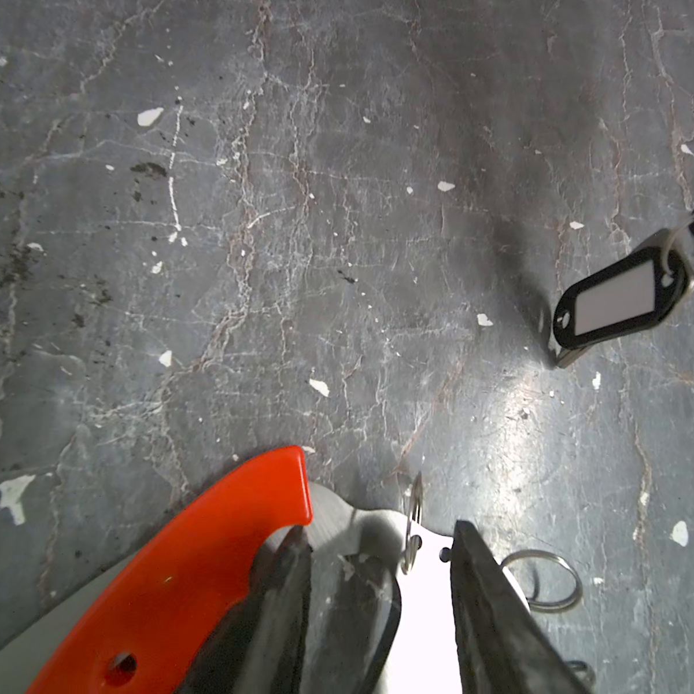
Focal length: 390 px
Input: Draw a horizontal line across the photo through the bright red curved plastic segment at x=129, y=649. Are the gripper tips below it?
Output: no
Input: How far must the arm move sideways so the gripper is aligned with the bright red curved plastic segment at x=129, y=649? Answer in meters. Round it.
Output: 0.06m to the left
